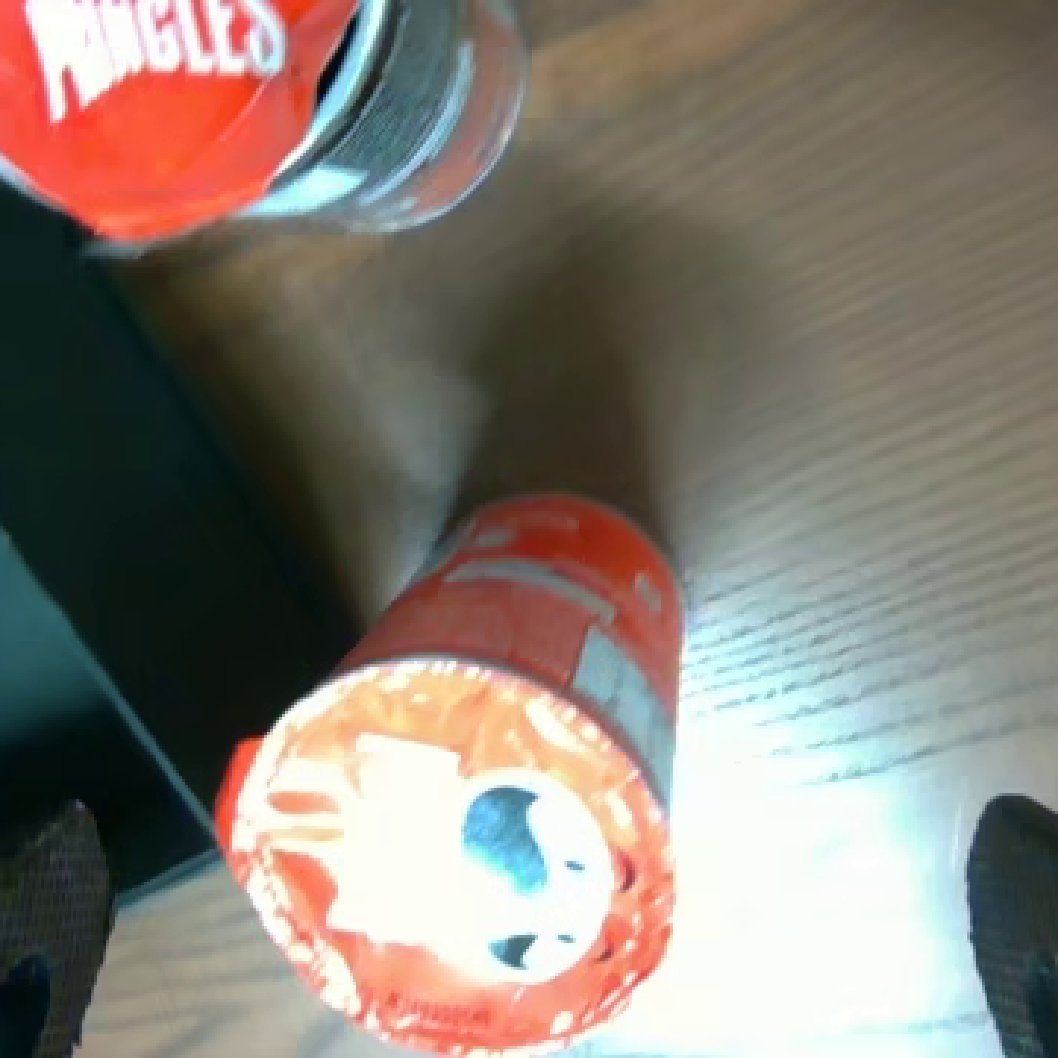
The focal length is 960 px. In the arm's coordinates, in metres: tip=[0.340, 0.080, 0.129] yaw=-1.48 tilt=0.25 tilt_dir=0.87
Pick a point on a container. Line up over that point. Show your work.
Container: pixel (445, 806)
Going straight down, the gripper lands at: (587, 659)
Gap right in the image ≈ -0.021 m
Gap up in the image ≈ -0.021 m
Image right, in the arm's axes = (cos(yaw), sin(yaw)) = (cos(-1.48), sin(-1.48)) = (0.091, -0.996)
Image up, in the arm's axes = (-sin(yaw), cos(yaw)) = (0.996, 0.091)
Move = gap right × image right + gap up × image up = -0.021 × (0.091, -0.996) + (-0.021) × (0.996, 0.091) = (-0.023, 0.019) m
New position = tip + move = (0.340, 0.080) + (-0.023, 0.019) = (0.317, 0.099) m
Distance to move = √((-0.023)² + 0.019²) = 0.030 m
Lined up to begin with (within 0.02 m)? 0.030 ≥ 0.02, so no
